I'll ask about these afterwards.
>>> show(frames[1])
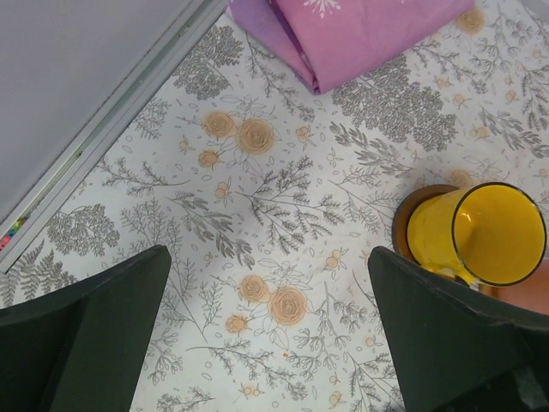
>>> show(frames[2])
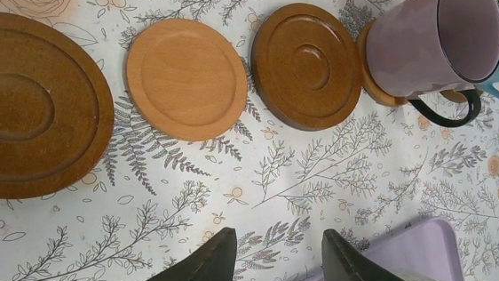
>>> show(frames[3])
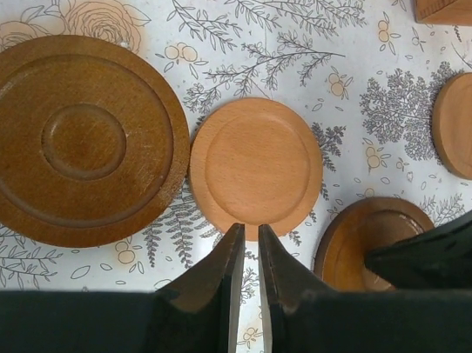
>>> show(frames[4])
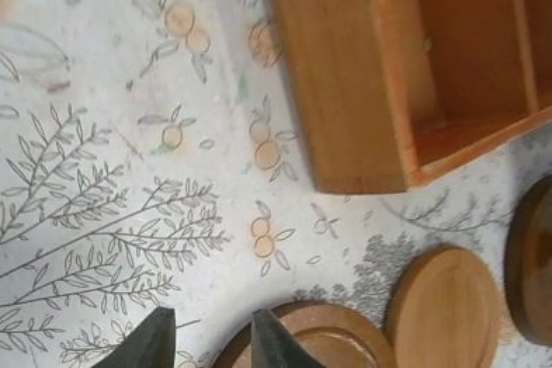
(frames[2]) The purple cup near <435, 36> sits twenty-one centimetres from the gripper's fingertips.
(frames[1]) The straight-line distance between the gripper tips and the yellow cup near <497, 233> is twenty-nine centimetres.
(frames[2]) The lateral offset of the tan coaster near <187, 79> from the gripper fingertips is seven centimetres to the left.
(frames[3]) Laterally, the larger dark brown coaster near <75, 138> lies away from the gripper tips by nine centimetres to the left.
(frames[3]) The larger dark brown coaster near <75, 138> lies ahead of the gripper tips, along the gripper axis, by five centimetres.
